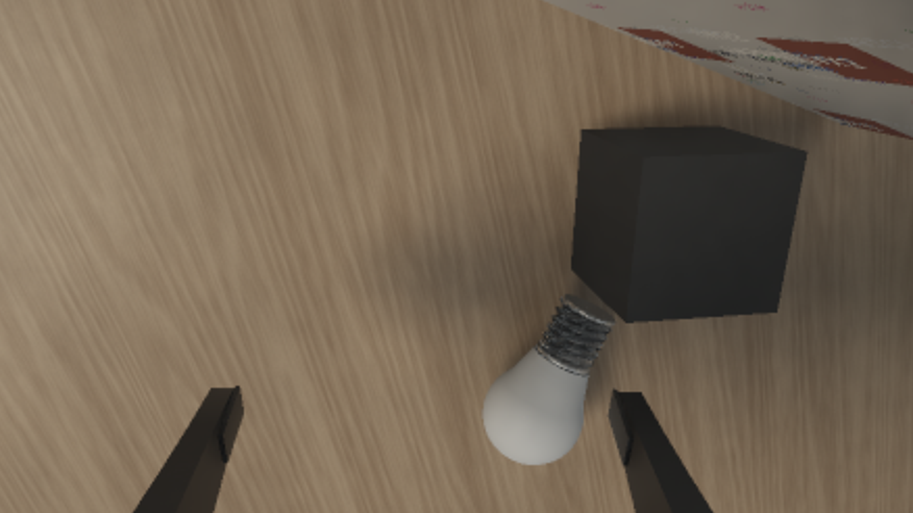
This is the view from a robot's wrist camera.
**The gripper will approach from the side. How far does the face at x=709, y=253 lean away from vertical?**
90°

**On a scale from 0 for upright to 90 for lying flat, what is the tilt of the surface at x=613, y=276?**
0°

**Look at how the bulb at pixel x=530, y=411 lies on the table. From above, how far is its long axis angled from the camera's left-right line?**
65°

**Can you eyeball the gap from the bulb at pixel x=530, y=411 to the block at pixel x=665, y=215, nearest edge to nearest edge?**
0.2 inches

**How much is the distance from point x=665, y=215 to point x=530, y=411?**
2.5 inches

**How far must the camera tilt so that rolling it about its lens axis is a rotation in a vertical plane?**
69°

